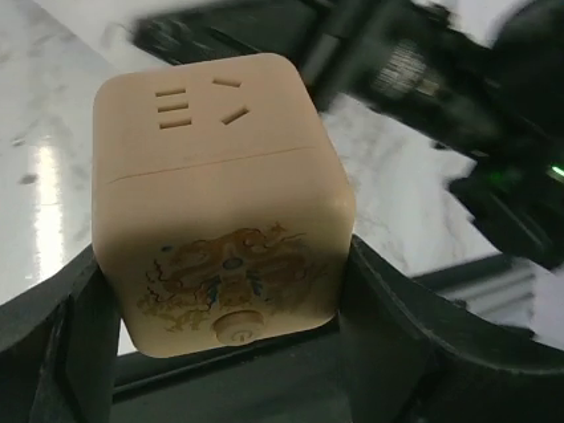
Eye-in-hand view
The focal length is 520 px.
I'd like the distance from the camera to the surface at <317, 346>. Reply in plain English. Roughly 54.3 centimeters.
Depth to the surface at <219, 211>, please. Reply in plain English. The depth is 10.2 centimeters.
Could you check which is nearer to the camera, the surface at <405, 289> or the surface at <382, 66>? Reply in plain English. Looks like the surface at <405, 289>.
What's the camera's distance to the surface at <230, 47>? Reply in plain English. I'd estimate 25.0 centimeters.
